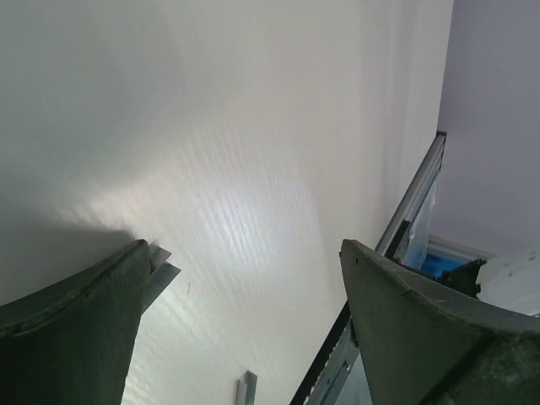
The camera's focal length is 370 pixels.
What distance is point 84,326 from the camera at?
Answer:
88 millimetres
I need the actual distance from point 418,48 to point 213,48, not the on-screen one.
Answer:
329 millimetres
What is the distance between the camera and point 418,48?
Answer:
407 millimetres
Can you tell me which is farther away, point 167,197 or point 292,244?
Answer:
point 292,244
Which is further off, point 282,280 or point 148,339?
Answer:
point 282,280
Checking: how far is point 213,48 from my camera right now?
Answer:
155 millimetres
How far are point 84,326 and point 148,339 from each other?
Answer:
86 millimetres
